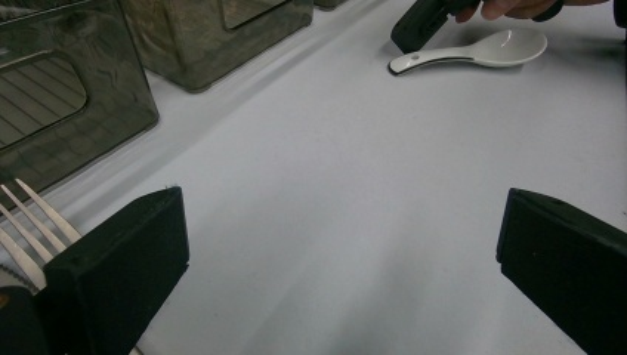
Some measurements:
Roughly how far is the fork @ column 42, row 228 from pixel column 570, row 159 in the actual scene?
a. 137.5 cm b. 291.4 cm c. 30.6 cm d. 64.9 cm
c. 30.6 cm

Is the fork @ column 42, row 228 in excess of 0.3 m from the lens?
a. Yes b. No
b. No

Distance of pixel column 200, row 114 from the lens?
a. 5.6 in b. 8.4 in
b. 8.4 in

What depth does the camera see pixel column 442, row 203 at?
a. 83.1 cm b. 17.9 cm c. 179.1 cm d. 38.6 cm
b. 17.9 cm

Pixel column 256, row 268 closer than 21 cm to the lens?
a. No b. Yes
b. Yes

